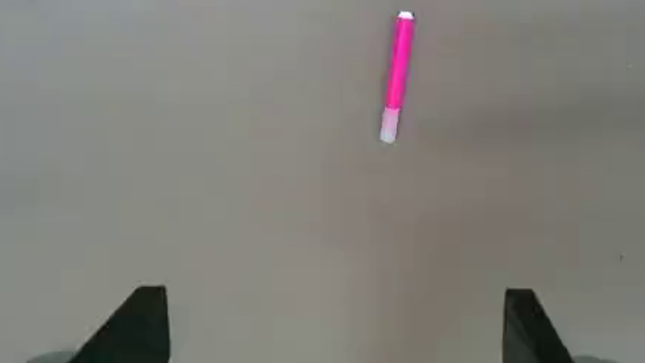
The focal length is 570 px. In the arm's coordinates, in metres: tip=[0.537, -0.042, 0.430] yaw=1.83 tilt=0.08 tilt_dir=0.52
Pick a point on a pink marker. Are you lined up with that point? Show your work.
Pink marker: at (401, 46)
Where the gripper would land: (360, 78)
Error right in the picture: about 0.042 m
Error up in the picture: about 0.032 m
Picture right, in the arm's axes = (cos(yaw), sin(yaw)) = (cos(1.83), sin(1.83)) = (-0.256, 0.967)
Picture up, in the arm's axes = (-sin(yaw), cos(yaw)) = (-0.967, -0.256)
Move = error right * picture right + error up * picture up = 0.042 * (-0.256, 0.967) + 0.032 * (-0.967, -0.256) = (-0.042, 0.032) m
Goal = tip + move = (0.537, -0.042) + (-0.042, 0.032) = (0.495, -0.010) m
Length of the move = sqrt((-0.042)^2 + 0.032^2) = 0.053 m
Lined up (within 0.02 m)? 0.053 >= 0.02, so no
